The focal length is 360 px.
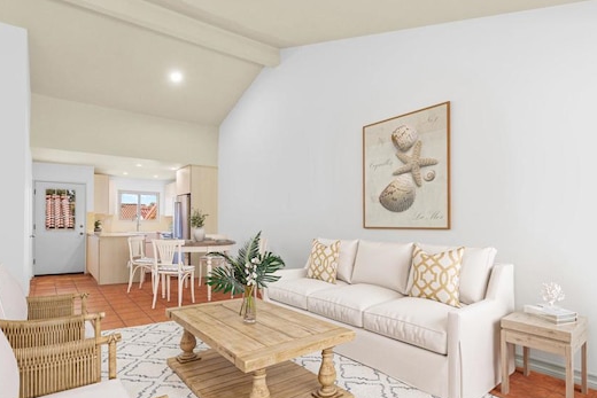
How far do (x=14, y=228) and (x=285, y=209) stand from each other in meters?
3.36

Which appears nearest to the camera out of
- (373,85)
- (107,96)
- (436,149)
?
(436,149)

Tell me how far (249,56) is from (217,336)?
428cm

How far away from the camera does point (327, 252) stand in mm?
3970

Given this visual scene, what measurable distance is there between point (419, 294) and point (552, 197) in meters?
1.24

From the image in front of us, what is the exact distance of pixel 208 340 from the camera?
217 centimetres

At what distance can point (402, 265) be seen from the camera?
11.1 feet

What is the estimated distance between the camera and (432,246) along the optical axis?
3.31 meters

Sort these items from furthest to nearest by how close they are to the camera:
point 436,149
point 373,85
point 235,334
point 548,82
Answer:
1. point 373,85
2. point 436,149
3. point 548,82
4. point 235,334

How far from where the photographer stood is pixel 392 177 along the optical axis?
3954mm

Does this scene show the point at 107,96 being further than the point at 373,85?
Yes

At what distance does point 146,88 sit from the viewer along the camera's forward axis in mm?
5775

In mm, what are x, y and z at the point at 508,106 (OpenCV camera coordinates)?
(1743, -773, 3128)

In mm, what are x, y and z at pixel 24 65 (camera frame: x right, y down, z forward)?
(-3137, -1523, 3986)

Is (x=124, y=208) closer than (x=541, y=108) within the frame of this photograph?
No

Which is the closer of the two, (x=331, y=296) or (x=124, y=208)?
(x=331, y=296)

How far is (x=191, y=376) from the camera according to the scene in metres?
2.48

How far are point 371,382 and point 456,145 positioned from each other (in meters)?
2.22

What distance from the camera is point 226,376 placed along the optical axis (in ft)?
8.21

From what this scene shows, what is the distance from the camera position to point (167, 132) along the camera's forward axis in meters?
6.71

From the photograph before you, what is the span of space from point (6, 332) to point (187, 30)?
4004 millimetres

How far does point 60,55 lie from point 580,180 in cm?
593

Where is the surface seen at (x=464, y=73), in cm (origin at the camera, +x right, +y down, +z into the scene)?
(151, -114, 342)
